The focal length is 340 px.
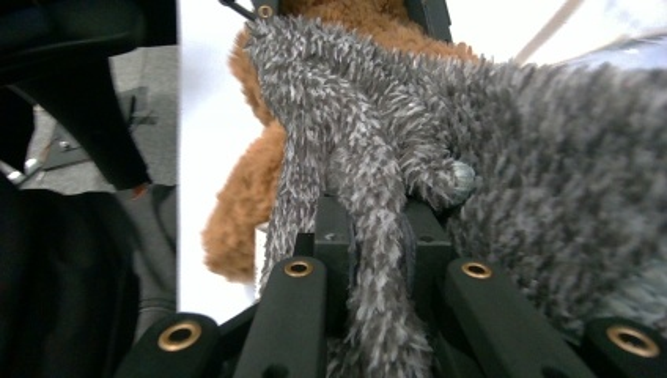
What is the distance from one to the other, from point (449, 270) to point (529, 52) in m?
0.265

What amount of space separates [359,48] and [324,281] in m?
0.100

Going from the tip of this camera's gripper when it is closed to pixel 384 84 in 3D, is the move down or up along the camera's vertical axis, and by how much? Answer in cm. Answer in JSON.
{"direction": "up", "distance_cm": 4.6}

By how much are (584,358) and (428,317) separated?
0.097 feet

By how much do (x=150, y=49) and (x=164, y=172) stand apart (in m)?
0.740

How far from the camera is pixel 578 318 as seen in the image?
85mm

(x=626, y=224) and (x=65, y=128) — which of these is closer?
(x=626, y=224)

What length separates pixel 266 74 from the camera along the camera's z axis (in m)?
0.133

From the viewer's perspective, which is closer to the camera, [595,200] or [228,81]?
[595,200]

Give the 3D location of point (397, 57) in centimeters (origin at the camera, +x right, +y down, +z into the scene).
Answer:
(2.6, -5.4, 14.1)

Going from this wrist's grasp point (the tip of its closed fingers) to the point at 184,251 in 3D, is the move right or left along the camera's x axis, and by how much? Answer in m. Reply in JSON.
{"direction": "left", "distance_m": 0.112}

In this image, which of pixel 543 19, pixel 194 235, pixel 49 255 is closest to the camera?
pixel 194 235

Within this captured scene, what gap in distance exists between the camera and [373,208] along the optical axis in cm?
8.6

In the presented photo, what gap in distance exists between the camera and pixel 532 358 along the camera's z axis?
4.8 cm

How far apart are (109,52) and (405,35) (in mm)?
322

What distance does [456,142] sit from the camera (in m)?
0.113

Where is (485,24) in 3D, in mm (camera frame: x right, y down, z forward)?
(151, -163, 336)

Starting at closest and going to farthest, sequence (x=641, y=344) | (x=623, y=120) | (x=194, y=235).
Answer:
(x=641, y=344)
(x=623, y=120)
(x=194, y=235)

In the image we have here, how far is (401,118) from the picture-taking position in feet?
0.376

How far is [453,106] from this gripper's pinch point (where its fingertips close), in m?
0.048

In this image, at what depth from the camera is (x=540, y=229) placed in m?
0.091

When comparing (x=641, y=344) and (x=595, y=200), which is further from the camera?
(x=595, y=200)

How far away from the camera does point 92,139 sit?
0.442m

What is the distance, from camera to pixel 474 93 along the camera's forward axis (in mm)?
112

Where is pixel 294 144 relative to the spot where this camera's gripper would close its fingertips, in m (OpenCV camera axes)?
(-0.022, -0.021, 0.001)

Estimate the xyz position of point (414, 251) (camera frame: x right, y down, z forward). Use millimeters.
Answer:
(18, 14, 76)
